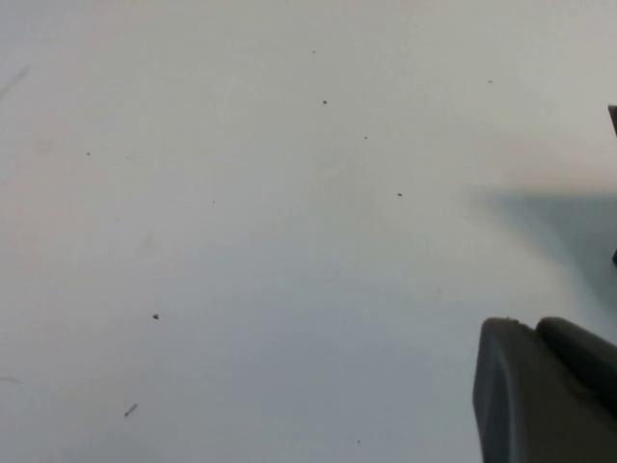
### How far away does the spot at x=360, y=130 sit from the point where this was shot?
~0.406 meters

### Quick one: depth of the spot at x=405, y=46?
~0.515 meters

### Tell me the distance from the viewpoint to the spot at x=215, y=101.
~0.420 meters

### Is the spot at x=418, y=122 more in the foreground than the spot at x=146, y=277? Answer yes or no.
no

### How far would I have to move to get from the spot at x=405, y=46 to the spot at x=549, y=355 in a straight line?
~0.467 meters

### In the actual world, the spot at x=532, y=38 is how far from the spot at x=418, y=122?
~0.212 meters

